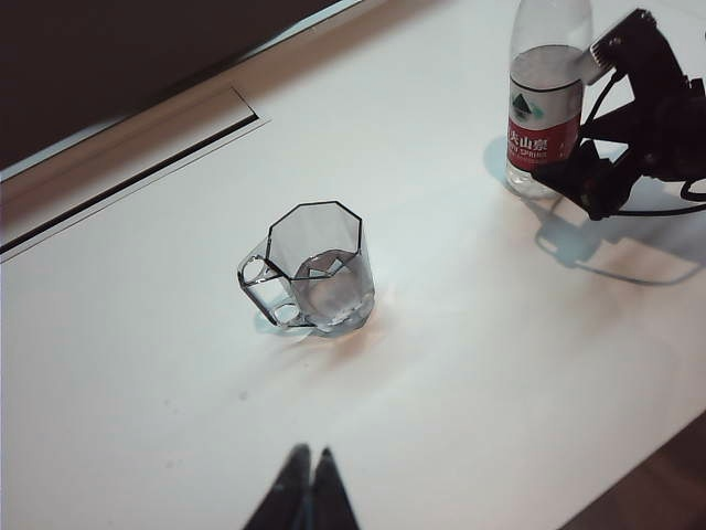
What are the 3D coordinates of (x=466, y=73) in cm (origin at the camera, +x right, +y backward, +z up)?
(13.3, -64.4, 24.7)

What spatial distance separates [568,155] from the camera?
46.2 cm

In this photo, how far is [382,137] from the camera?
23.73 inches

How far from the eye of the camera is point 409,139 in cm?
59.2

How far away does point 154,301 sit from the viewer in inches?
20.40

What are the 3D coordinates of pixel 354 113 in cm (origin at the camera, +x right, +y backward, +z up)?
(-1.0, -63.7, 19.5)

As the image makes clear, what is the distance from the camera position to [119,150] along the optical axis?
26.75 inches

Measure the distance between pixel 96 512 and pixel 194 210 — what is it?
1.053 ft

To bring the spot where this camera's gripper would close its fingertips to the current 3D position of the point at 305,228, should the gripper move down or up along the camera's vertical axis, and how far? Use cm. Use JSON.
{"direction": "up", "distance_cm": 7.1}

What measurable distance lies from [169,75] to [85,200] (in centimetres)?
20.7

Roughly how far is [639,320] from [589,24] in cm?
23.6

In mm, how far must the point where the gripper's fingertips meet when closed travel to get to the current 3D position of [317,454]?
326

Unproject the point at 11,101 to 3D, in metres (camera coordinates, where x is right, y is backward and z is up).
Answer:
(-0.427, -0.609, 0.201)

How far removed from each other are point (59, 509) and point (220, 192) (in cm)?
35.1

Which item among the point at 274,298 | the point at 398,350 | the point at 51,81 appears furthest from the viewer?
the point at 51,81

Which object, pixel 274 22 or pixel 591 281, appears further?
pixel 274 22

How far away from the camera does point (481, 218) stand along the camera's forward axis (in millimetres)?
506

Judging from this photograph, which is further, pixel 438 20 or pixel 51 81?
pixel 438 20

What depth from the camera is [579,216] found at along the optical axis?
486mm

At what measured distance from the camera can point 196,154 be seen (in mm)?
646

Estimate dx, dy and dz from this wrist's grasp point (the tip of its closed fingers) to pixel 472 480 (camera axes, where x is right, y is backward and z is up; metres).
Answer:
(0.090, -0.273, -0.119)

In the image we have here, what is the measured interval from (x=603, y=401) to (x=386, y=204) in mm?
278

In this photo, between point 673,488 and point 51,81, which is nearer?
point 673,488

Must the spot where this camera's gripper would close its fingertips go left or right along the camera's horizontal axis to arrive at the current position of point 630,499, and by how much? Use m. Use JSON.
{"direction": "right", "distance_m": 0.193}

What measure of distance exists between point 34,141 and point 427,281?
0.554 m

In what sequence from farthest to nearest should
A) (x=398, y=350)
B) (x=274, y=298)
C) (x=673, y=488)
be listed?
(x=274, y=298)
(x=398, y=350)
(x=673, y=488)

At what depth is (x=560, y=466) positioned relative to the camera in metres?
0.363
